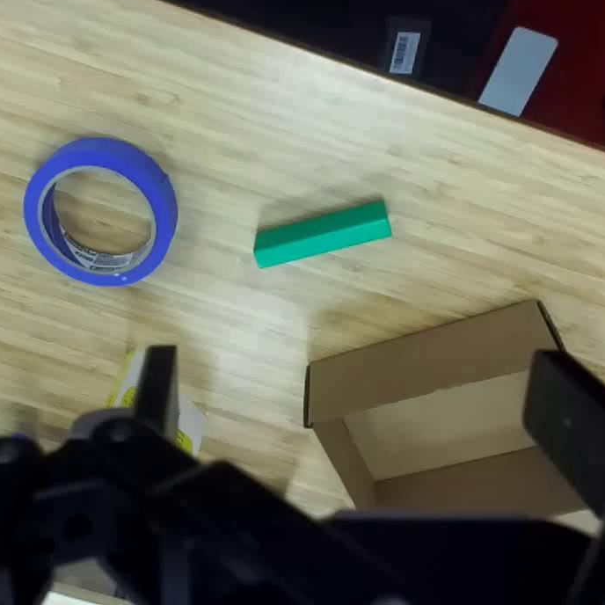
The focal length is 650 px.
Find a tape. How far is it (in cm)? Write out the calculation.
Location: (93, 153)
Opposite edges: (48, 158), (156, 266)
Size in pixels = √((156 − 48)² + (266 − 158)²) = 153 px
Actual size ≈ 10.1 cm
Depth = focal length × actual size / size in pixels = 650 × 10.1 / 153 = 42.9 cm
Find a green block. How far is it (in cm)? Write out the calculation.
Location: (355, 225)
Opposite edges: (254, 251), (387, 217)
Size in pixels = √((387 − 254)² + (251 − 217)²) = 137 px
Actual size ≈ 8.9 cm
Depth = focal length × actual size / size in pixels = 650 × 8.9 / 137 = 42.2 cm
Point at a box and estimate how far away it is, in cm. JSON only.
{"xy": [402, 423], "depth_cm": 53.6}
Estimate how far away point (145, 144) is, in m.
0.43
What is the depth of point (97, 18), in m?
0.39
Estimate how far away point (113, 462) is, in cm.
10.7
